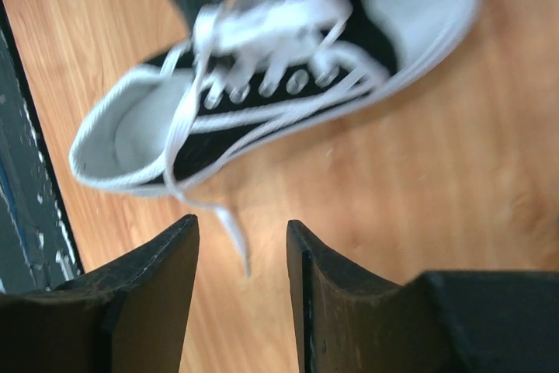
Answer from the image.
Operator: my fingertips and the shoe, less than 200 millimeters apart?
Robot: Yes
